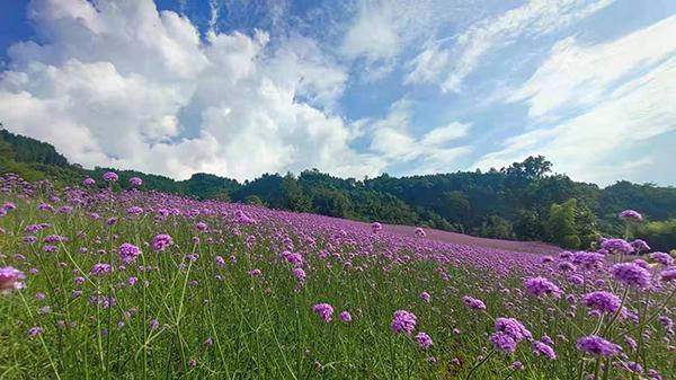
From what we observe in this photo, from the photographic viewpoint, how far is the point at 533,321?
15.9 ft

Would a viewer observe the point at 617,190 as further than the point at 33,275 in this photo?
Yes

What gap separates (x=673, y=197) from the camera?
43.9m

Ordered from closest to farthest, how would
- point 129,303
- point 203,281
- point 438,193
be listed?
1. point 129,303
2. point 203,281
3. point 438,193

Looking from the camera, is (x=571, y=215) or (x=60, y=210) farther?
(x=571, y=215)

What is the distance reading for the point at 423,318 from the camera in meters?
4.56

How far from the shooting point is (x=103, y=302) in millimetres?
2623

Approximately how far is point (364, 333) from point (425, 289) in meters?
3.12

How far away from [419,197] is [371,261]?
5575 cm

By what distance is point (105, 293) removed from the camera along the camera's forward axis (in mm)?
2900

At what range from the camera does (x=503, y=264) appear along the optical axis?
977 cm

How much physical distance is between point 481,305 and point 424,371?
1205 mm

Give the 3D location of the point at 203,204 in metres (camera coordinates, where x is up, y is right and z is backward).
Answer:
(-0.36, -3.29, -9.07)

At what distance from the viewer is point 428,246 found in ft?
35.5

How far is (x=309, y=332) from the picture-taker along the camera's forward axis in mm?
3443

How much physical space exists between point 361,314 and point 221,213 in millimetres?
5024

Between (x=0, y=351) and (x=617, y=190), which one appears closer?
(x=0, y=351)

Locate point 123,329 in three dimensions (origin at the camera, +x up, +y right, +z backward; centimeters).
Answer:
(-110, -169, -293)

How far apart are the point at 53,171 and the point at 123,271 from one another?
20651 mm

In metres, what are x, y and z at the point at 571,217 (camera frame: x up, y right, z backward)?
(-2.30, 19.86, -31.53)

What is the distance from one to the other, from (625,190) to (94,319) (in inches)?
2384

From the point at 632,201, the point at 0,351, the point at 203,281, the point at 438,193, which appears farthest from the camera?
the point at 438,193

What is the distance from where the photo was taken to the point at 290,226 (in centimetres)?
908
